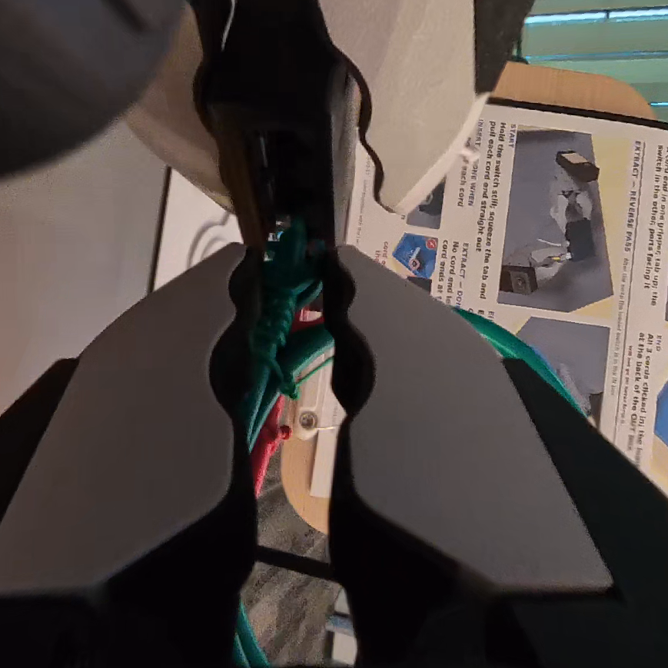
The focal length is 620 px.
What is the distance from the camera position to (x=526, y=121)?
1.412 ft

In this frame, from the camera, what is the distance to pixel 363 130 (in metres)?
0.131

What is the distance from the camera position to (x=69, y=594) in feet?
0.211

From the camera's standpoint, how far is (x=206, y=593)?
0.075 m

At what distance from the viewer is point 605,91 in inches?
17.25

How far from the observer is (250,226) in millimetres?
142

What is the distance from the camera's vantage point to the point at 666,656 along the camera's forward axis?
0.063m

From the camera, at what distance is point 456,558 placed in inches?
2.74

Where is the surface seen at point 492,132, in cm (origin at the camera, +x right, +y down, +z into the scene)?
(10.8, -14.5, 42.9)

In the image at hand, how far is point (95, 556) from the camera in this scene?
6.7cm
